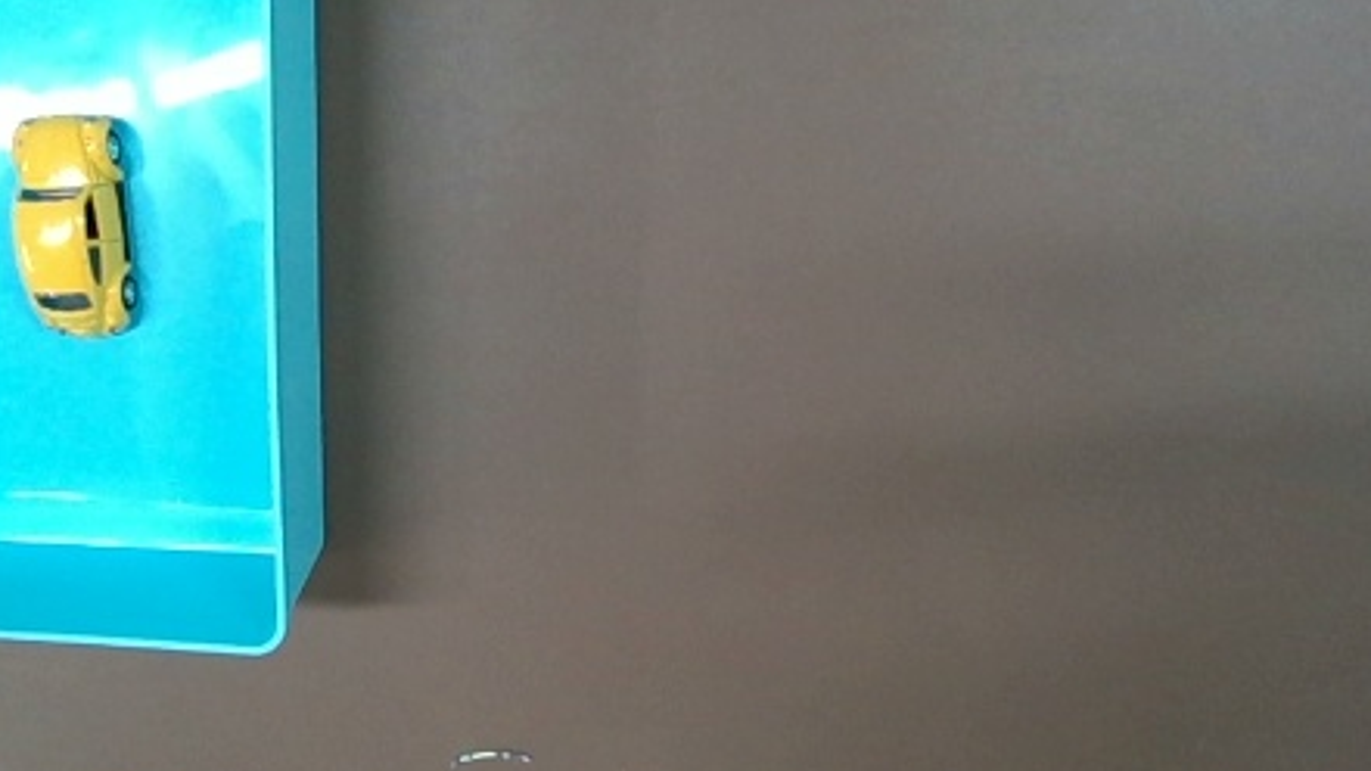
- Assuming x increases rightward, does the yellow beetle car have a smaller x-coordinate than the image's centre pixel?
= yes
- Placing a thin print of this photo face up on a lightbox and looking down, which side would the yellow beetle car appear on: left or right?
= left
